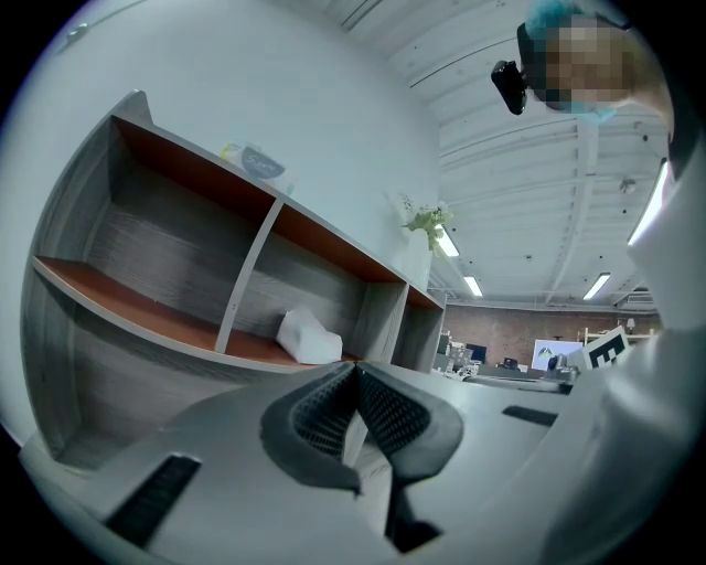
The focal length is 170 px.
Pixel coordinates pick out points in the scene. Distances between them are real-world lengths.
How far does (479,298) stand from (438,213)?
5507mm

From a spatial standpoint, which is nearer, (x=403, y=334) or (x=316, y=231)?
(x=316, y=231)

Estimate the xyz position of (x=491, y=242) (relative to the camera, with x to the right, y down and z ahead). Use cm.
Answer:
(227.2, -68.2, 225.6)

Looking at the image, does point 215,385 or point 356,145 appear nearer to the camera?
point 215,385

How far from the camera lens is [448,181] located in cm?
159.4

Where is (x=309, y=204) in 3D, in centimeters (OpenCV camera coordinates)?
(-10.2, -18.1, 35.4)

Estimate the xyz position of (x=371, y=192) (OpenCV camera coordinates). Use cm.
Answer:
(5.3, -28.3, 47.9)

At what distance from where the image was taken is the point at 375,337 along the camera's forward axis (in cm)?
38.4

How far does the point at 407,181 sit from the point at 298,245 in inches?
21.93

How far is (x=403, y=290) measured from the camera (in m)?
0.372

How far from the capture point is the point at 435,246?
53.2 centimetres

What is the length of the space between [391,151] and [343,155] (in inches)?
10.71

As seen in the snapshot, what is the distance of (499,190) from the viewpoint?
1385 mm

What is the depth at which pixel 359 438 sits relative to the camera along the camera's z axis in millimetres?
327

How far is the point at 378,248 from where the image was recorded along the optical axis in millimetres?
500

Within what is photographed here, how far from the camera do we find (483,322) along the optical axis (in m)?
4.589

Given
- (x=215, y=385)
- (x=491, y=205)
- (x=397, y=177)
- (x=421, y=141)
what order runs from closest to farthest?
(x=215, y=385), (x=397, y=177), (x=421, y=141), (x=491, y=205)

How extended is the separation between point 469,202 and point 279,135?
2.304m

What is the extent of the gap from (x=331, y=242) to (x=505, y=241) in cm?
311.2

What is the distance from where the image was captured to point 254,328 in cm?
28.7

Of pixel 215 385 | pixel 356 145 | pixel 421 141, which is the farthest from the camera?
pixel 421 141

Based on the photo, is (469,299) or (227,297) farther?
(469,299)

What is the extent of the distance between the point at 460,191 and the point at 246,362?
2.378m
